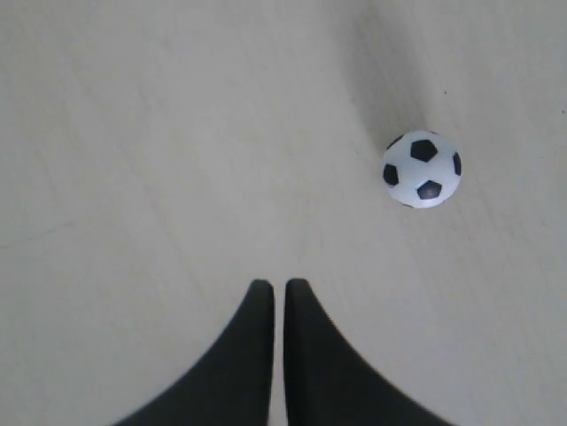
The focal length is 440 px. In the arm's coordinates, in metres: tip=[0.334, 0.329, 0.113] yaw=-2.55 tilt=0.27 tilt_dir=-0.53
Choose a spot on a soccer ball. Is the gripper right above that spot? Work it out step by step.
Soccer ball: at (422, 161)
Spot straight below the gripper: (302, 232)
Error right in the image ≈ 0.051 m
Error up in the image ≈ 0.039 m
Image right, in the arm's axes = (cos(yaw), sin(yaw)) = (cos(-2.55), sin(-2.55)) = (-0.830, -0.558)
Image up, in the arm's axes = (-sin(yaw), cos(yaw)) = (0.558, -0.830)
Move = error right * image right + error up * image up = 0.051 * (-0.830, -0.558) + 0.039 * (0.558, -0.830) = (-0.021, -0.061) m
New position = tip + move = (0.334, 0.329) + (-0.021, -0.061) = (0.313, 0.268) m
Length of the move = sqrt((-0.021)^2 + (-0.061)^2) = 0.065 m
Lined up (within 0.02 m)? 0.065 >= 0.02, so no
